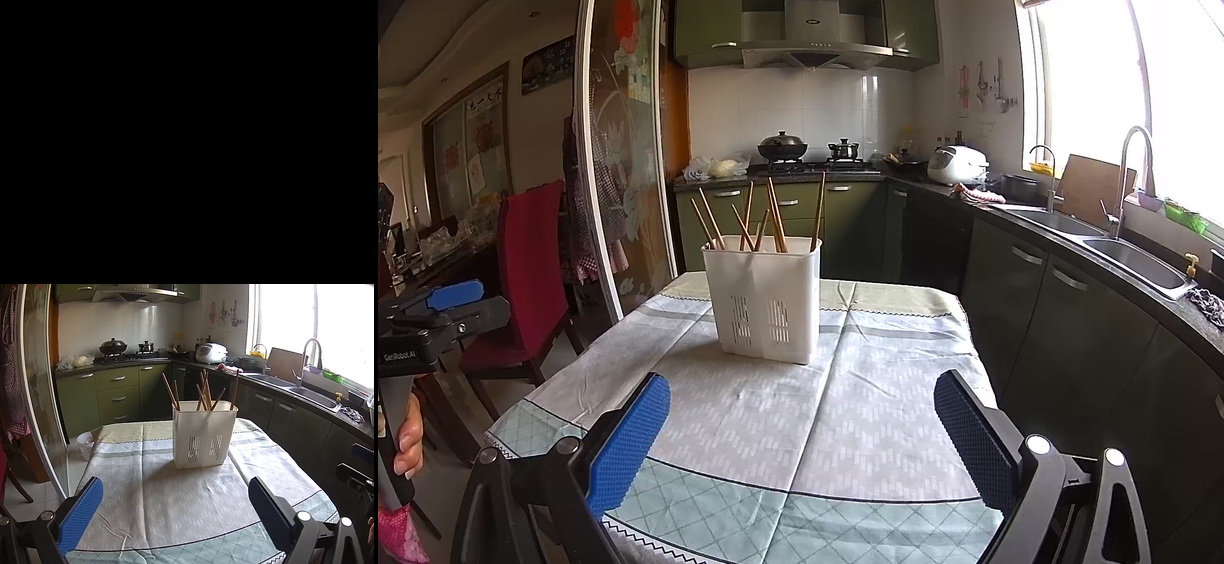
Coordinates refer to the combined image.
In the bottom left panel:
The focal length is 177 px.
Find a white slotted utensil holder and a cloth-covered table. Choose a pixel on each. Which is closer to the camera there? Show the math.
White slotted utensil holder: pixel (204, 434), depth ≈ 39.1 cm
Cloth-covered table: pixel (177, 517), depth ≈ 30.9 cm
Depths: 30.9 < 39.1
Answer: cloth-covered table
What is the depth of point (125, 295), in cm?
150.6
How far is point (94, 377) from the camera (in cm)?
155.2
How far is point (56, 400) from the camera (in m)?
1.474
